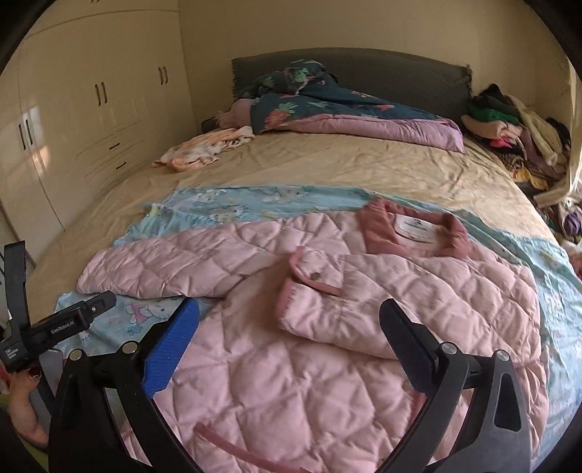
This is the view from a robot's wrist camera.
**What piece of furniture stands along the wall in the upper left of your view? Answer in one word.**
Wardrobe

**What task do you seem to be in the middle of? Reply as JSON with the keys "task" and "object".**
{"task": "folding clothes", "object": "pink jacket"}

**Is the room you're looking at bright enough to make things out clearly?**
Yes, the room is well lit and things are easy to make out.

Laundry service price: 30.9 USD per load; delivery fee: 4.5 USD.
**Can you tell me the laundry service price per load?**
The laundry service costs 30.9 USD per load.

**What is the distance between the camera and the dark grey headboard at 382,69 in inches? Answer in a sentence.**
In camera coordinates, the dark grey headboard at 382,69 has a depth of 50.7in.

